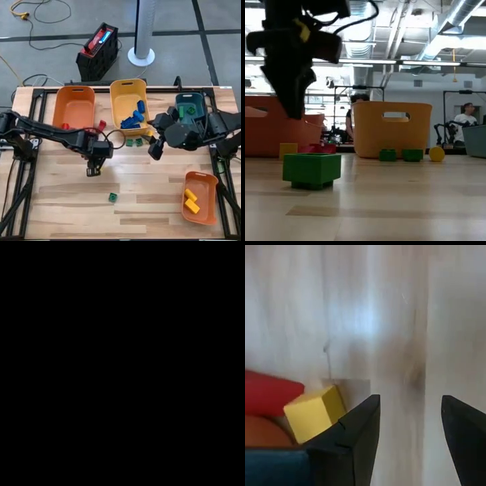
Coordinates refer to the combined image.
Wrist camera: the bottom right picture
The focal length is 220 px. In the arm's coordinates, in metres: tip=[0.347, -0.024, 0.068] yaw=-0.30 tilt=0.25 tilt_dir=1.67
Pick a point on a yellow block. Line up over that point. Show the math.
Yellow block: pixel (314, 413)
Where the gripper would land: (413, 382)
Gap right in the image ≈ -0.068 m
Gap up in the image ≈ -0.017 m
Image right, in the arm's axes = (cos(yaw), sin(yaw)) = (cos(-0.30), sin(-0.30)) = (0.955, -0.296)
Image up, in the arm's axes = (-sin(yaw), cos(yaw)) = (0.296, 0.955)
Move = gap right × image right + gap up × image up = -0.068 × (0.955, -0.296) + (-0.017) × (0.296, 0.955) = (-0.070, 0.004) m
New position = tip + move = (0.347, -0.024) + (-0.070, 0.004) = (0.277, -0.020) m
Length of the move = √((-0.070)² + 0.004²) = 0.070 m
Lined up before the move (within 0.02 m)? 0.070 ≥ 0.02, so no
